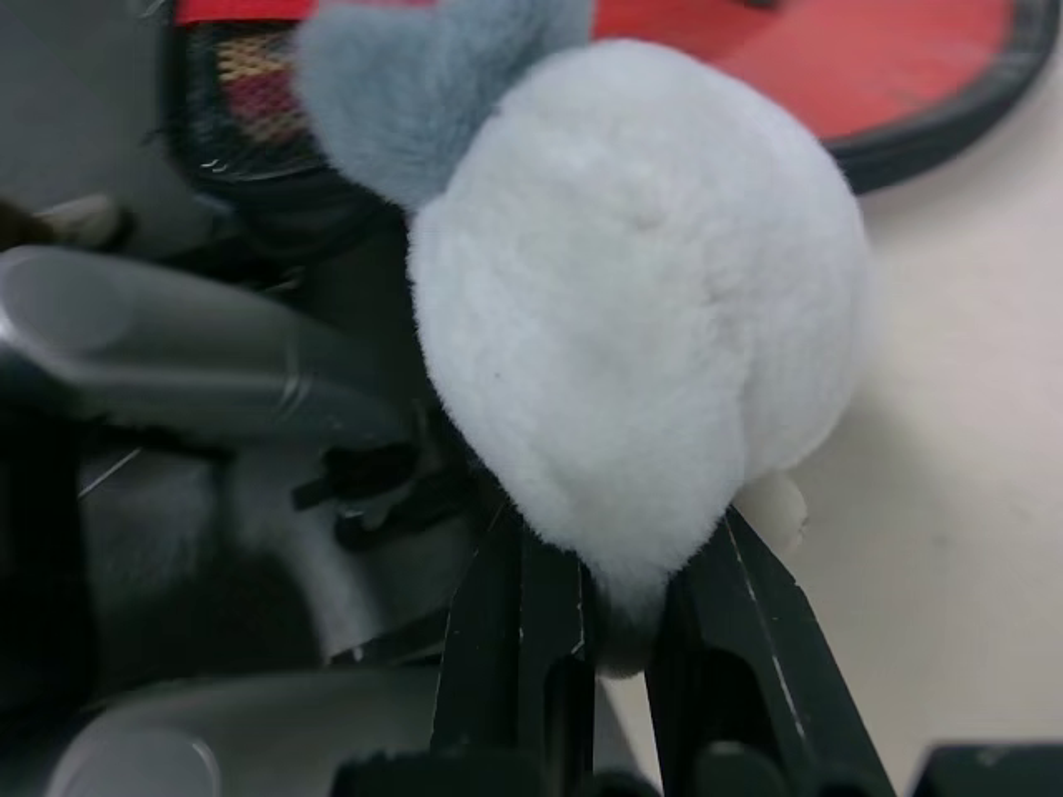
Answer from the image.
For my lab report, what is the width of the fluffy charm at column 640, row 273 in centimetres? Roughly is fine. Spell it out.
five centimetres

